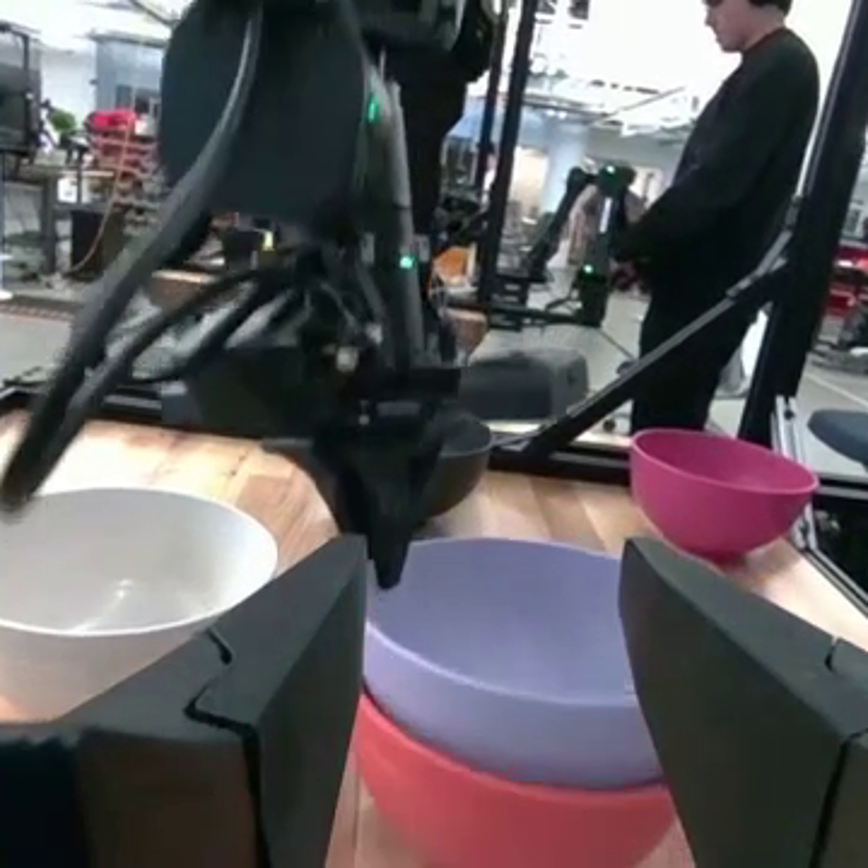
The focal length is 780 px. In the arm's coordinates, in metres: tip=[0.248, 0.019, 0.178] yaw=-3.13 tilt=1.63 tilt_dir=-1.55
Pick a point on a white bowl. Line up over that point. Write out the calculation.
White bowl: pixel (107, 591)
Going straight down, the gripper lands: below the picture
Offset right in the picture: about -0.178 m
Offset up in the picture: about 0.303 m
Picture right, in the arm's axes = (cos(yaw), sin(yaw)) = (cos(-3.13), sin(-3.13)) = (-1.000, -0.012)
Picture up, in the arm's axes = (-sin(yaw), cos(yaw)) = (0.012, -1.000)
Move = offset right * picture right + offset up * picture up = -0.178 * (-1.000, -0.012) + 0.303 * (0.012, -1.000) = (0.182, -0.301) m
Goal = tip + move = (0.248, 0.019) + (0.182, -0.301) = (0.430, -0.282) m
Distance to move = sqrt(0.182^2 + (-0.301)^2) = 0.352 m
Lined up before moving (within 0.02 m)? 0.352 >= 0.02, so no
